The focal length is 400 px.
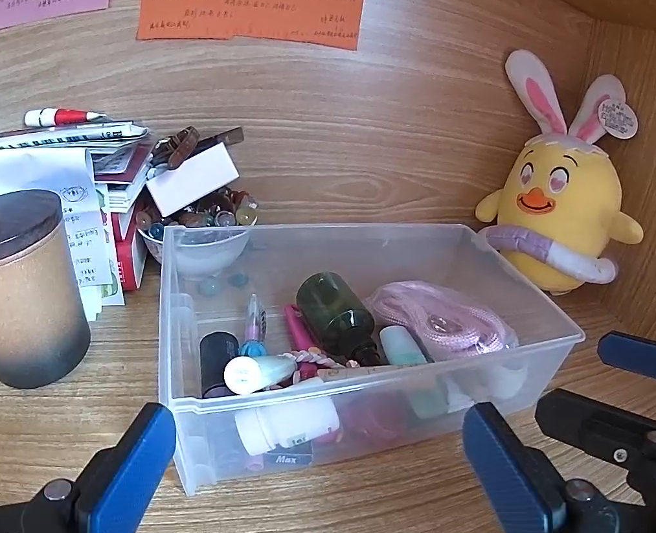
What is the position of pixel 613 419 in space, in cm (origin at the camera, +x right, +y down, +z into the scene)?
(9.4, 4.7, 9.8)

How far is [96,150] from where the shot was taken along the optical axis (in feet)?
0.713

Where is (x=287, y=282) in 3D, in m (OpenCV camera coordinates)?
(-0.032, 0.013, 0.313)

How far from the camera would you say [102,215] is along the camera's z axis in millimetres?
258

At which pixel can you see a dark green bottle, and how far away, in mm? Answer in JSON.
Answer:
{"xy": [337, 309], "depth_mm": 267}

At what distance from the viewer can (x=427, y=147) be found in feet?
1.382

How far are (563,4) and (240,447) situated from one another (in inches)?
22.14

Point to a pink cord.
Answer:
(440, 322)

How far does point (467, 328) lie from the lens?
24.6 centimetres

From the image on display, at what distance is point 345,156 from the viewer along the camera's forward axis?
40.3cm

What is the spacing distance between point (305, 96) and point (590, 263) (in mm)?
316

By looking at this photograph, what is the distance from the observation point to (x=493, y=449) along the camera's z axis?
0.081 meters

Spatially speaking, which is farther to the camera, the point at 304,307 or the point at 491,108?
the point at 491,108

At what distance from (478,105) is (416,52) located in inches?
3.92

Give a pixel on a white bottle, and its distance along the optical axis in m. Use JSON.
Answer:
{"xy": [288, 426], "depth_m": 0.165}

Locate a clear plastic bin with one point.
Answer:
(493, 286)

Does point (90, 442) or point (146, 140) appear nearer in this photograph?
point (90, 442)

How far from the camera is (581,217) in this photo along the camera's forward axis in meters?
0.336

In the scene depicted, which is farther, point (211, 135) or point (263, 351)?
point (211, 135)

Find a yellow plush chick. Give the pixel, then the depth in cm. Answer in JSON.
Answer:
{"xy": [560, 206], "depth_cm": 34.7}

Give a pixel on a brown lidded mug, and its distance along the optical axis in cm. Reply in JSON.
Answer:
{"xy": [16, 290], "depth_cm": 17.3}

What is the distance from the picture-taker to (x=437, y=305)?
0.276 m

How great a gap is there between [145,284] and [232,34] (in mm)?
240
